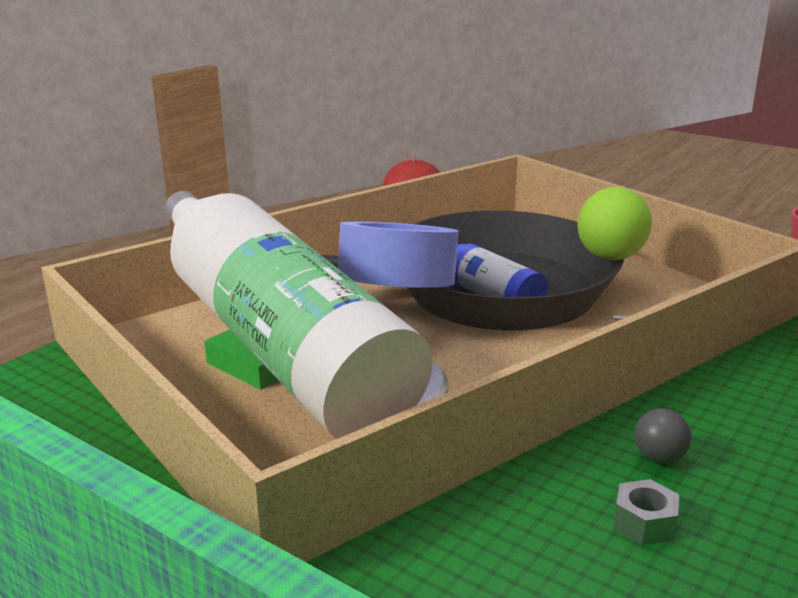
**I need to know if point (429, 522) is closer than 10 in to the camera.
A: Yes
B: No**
B

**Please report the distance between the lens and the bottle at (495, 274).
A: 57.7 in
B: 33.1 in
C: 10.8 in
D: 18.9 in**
B

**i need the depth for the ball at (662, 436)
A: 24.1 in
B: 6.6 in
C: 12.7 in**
A

